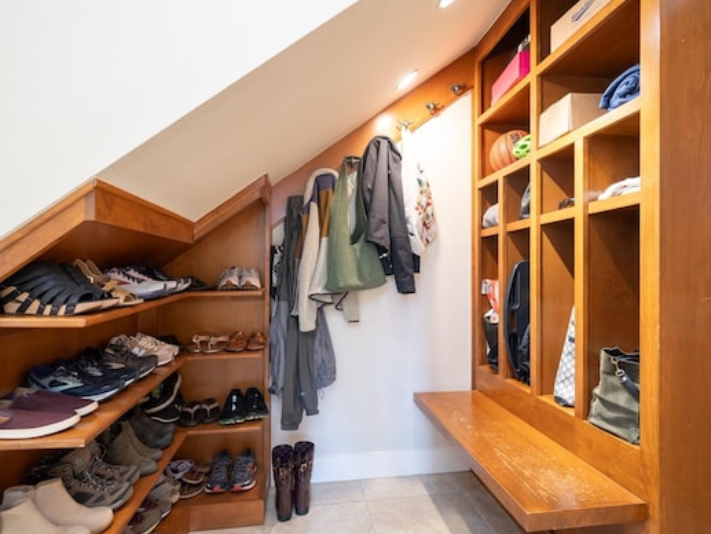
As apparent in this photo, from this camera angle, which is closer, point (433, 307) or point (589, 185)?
point (589, 185)

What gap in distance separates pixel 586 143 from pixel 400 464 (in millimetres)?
1903

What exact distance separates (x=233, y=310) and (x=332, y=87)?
1.30 metres

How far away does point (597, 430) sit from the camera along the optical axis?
3.97 feet

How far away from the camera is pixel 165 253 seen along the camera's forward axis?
6.12 feet

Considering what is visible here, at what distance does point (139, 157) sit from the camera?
893 millimetres

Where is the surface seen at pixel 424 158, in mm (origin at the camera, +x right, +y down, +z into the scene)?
(406, -636, 2186)

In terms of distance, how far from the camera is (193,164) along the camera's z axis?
1160mm

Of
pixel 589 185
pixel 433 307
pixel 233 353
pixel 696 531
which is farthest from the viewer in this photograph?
pixel 433 307

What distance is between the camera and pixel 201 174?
1.28 metres

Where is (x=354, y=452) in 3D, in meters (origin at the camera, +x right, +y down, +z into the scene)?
(-0.01, 1.09, 2.15)

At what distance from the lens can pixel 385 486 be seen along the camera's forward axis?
6.74 feet

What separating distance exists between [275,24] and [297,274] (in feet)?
4.18

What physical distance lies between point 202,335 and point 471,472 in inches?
69.6

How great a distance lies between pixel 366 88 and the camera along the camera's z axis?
1630 millimetres

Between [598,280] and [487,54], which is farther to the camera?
[487,54]

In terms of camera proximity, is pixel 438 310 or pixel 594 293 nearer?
pixel 594 293

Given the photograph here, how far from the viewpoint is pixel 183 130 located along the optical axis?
91 cm

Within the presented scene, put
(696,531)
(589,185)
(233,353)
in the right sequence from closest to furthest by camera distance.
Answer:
(696,531), (589,185), (233,353)

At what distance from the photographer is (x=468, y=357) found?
2.22 m

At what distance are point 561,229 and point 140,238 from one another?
1.70 m

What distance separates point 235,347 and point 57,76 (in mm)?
1356

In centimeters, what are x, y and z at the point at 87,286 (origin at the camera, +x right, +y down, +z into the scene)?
(-75, 6, 101)
